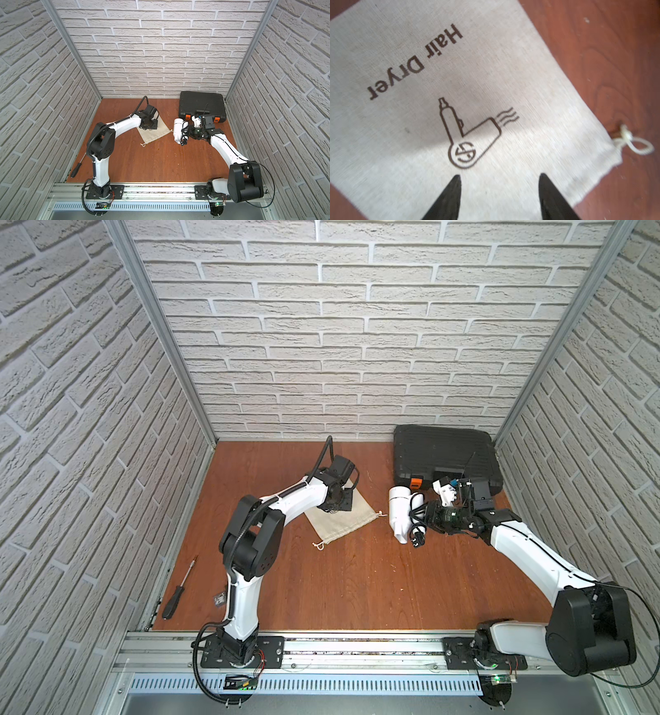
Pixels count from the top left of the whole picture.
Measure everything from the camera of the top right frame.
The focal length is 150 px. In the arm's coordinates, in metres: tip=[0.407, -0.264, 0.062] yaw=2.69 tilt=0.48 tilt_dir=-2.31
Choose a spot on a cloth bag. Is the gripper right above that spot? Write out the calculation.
Cloth bag: at (429, 60)
Spot straight below the gripper: (495, 150)
Gap right in the image ≈ -0.056 m
Gap up in the image ≈ 0.077 m
Image right, in the arm's axes = (cos(yaw), sin(yaw)) = (cos(2.69), sin(2.69)) = (-0.900, 0.436)
Image up, in the arm's axes = (-sin(yaw), cos(yaw)) = (-0.436, -0.900)
Move = gap right × image right + gap up × image up = -0.056 × (-0.900, 0.436) + 0.077 × (-0.436, -0.900) = (0.017, -0.094) m
Goal = tip + move = (0.407, -0.264) + (0.017, -0.094) = (0.424, -0.358) m
Distance to move = √(0.017² + (-0.094)²) = 0.096 m
Lined up (within 0.02 m)? 0.096 ≥ 0.02, so no
